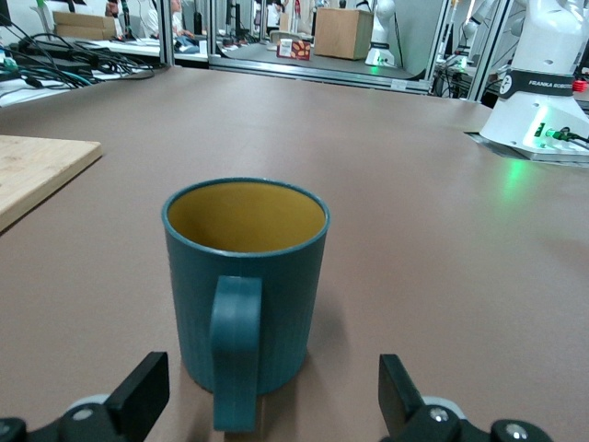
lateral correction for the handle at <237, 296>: left
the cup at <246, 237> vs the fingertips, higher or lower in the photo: higher
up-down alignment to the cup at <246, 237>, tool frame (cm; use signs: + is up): 5.0
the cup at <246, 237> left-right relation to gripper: left
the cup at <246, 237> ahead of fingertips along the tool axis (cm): 6.1
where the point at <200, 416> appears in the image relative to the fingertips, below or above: below
